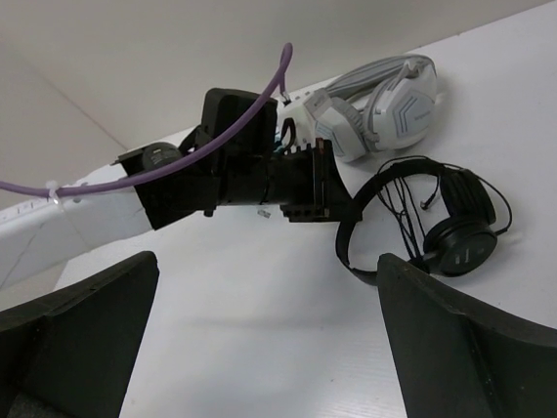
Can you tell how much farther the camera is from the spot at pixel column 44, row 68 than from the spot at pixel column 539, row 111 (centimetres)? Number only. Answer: 39.1
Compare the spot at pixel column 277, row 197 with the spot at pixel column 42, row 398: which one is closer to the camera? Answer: spot at pixel column 42, row 398
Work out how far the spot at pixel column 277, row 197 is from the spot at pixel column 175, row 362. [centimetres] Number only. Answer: 29.8
